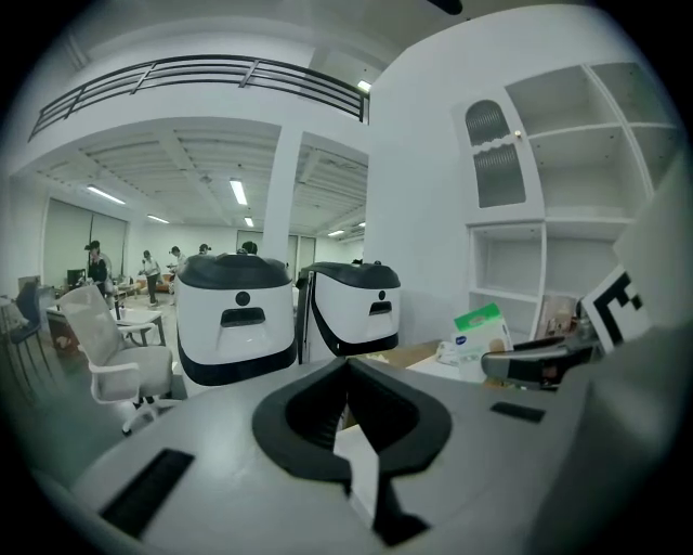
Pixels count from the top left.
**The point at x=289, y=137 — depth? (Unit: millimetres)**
Roughly 1207 millimetres.

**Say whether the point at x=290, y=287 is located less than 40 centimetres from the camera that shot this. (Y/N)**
N.

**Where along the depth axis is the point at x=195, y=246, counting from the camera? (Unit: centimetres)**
347.7 centimetres, roughly.

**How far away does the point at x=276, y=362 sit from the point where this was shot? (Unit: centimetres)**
Roughly 65.0 centimetres.

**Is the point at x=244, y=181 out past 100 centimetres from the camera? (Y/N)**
Y.

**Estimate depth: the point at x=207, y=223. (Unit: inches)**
That's 140.1 inches.

